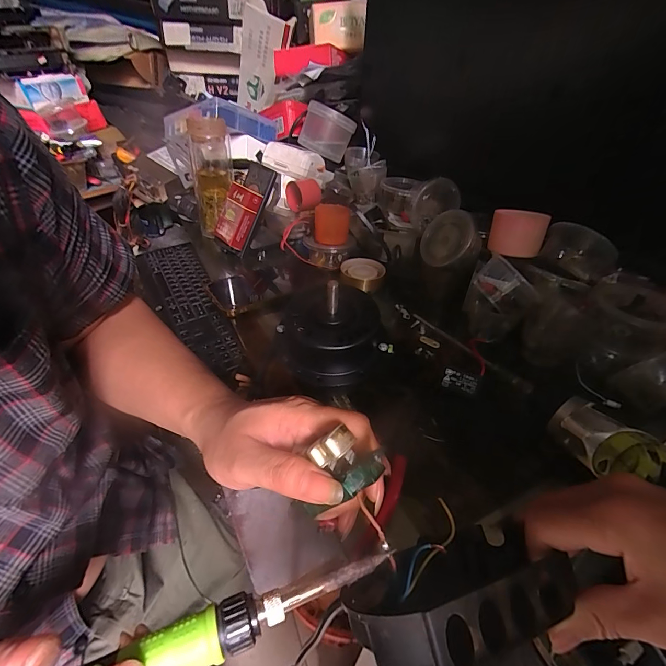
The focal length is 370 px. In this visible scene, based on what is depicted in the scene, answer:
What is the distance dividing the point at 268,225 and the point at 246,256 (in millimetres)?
97

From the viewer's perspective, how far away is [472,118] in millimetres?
996

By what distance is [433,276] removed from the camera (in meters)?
0.502

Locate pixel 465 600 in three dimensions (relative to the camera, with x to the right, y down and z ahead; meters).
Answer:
(0.059, 0.120, 0.164)

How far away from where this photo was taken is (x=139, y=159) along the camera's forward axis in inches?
30.86

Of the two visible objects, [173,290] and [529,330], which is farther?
[173,290]

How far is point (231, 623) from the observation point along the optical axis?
158 mm

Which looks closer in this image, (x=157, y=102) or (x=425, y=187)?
(x=425, y=187)

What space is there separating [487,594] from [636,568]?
0.226ft

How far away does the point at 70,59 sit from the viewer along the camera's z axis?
81.6 centimetres

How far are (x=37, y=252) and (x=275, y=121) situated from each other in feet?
1.821

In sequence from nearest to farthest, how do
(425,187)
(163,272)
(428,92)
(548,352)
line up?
(548,352), (425,187), (163,272), (428,92)

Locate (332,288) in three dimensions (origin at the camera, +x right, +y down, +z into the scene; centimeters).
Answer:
(-0.1, -3.8, 31.0)

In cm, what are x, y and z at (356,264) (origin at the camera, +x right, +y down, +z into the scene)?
(3.6, -10.3, 54.9)

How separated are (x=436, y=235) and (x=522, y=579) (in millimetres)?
409

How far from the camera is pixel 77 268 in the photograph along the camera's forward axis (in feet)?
0.932

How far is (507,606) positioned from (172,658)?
14.8 centimetres

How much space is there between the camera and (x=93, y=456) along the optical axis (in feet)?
1.153

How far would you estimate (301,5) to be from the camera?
2.448 ft

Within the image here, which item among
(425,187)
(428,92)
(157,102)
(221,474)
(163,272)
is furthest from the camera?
(157,102)

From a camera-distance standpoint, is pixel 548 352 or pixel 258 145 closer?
pixel 548 352

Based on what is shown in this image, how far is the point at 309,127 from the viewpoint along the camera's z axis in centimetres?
63.5

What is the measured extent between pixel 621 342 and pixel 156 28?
3.824ft
